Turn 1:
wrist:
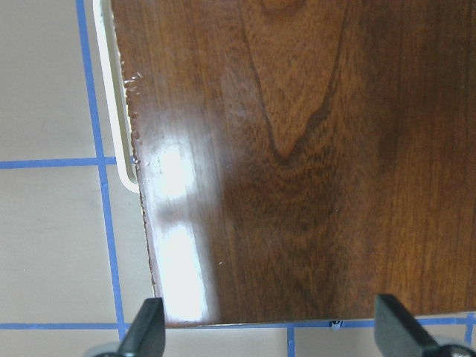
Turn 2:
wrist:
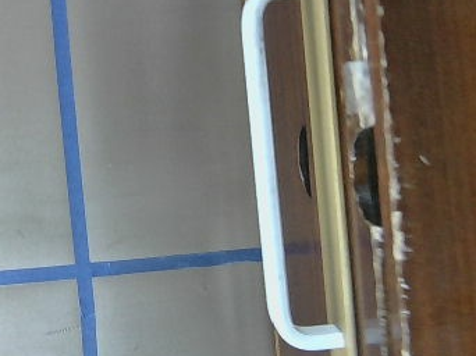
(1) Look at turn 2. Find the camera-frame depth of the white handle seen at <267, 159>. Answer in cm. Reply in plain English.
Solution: The camera is separated from the white handle seen at <267, 159> by 29.1 cm.
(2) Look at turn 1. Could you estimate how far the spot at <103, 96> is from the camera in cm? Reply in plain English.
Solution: From the lens, the spot at <103, 96> is about 43.4 cm away.
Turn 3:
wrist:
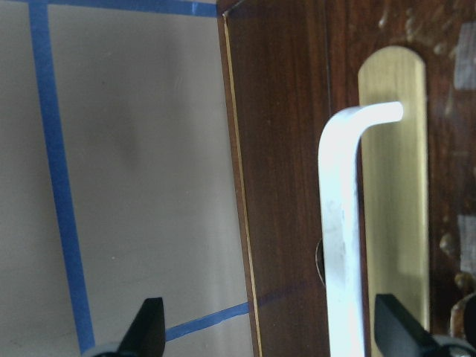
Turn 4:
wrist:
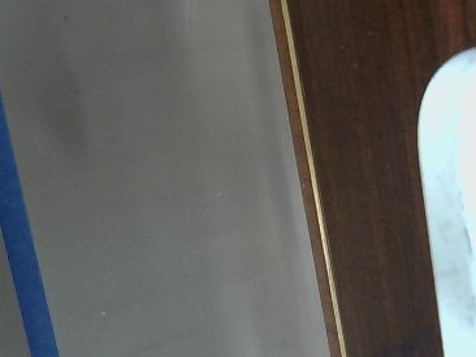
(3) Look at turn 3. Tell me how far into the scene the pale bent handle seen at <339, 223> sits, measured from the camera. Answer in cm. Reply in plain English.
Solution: The distance between the lens and the pale bent handle seen at <339, 223> is 12.7 cm.
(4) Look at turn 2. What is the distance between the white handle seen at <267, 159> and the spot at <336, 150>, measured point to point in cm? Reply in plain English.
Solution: The distance from the white handle seen at <267, 159> to the spot at <336, 150> is 3.0 cm.
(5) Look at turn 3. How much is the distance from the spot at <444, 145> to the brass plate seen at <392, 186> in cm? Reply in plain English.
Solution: The spot at <444, 145> and the brass plate seen at <392, 186> are 2.5 cm apart.
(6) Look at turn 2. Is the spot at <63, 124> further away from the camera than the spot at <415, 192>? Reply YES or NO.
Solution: YES.
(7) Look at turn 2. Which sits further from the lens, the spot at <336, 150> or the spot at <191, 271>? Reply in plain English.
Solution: Comparing the spot at <336, 150> and the spot at <191, 271>, the more distant object is the spot at <191, 271>.
